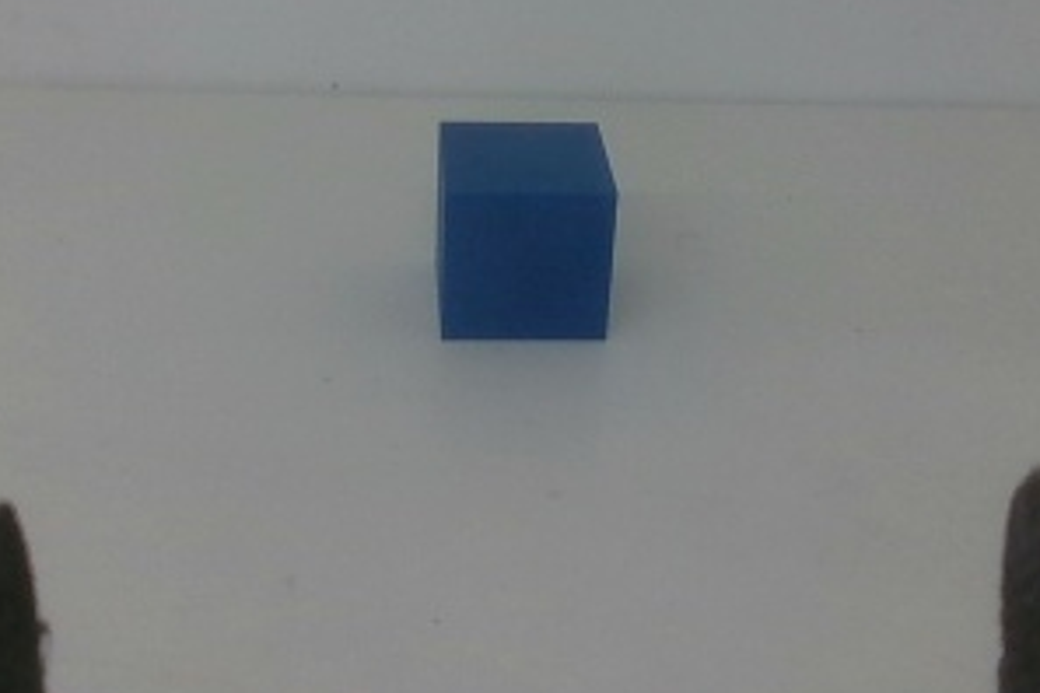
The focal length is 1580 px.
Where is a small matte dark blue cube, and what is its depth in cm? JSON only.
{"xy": [527, 183], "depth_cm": 47.1}
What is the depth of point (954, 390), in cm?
47.2
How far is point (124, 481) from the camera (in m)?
0.42
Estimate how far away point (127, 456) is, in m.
0.43
